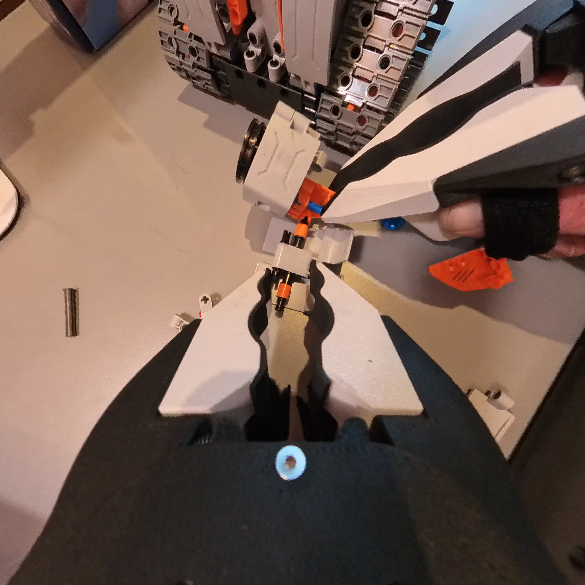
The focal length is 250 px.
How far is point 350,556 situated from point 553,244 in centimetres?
12.1

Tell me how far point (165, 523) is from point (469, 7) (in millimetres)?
349

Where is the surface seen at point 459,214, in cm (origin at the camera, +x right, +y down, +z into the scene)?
(7.1, -3.3, 10.4)

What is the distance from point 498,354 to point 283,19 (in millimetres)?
205

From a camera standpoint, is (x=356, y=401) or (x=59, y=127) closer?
(x=356, y=401)

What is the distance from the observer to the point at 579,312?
14.7cm

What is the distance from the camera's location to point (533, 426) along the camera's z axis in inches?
5.27

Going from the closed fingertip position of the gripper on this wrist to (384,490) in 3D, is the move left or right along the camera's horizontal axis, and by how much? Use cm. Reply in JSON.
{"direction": "right", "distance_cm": 1.7}

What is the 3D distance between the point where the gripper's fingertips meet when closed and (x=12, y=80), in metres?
0.281

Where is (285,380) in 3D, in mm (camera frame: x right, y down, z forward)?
(-4, 53, 147)

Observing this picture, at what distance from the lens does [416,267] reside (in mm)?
157

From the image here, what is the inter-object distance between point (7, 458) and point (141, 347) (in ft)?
0.316

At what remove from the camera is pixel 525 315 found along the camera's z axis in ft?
0.486

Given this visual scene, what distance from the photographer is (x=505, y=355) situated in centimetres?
14.4

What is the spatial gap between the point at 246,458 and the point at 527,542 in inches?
2.02

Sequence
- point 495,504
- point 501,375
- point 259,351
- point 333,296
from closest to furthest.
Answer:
point 495,504, point 259,351, point 333,296, point 501,375

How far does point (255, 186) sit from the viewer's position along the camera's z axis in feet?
0.375

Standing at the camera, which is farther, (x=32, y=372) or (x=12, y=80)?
(x=12, y=80)

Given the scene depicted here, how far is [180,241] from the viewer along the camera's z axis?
16.7cm

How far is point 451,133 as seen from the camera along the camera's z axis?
0.318 feet

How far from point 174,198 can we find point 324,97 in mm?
116

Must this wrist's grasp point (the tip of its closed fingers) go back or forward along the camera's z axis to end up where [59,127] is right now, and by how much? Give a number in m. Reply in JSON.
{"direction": "forward", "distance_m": 0.037}

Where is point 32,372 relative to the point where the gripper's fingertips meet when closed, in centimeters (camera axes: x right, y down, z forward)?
(-16.2, 6.6, 0.2)

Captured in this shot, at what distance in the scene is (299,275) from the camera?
0.150 metres

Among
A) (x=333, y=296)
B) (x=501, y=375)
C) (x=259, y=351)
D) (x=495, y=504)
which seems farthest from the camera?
(x=501, y=375)

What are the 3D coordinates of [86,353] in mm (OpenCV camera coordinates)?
(-129, 39, 154)

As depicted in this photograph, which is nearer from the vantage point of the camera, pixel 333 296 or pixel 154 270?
pixel 333 296
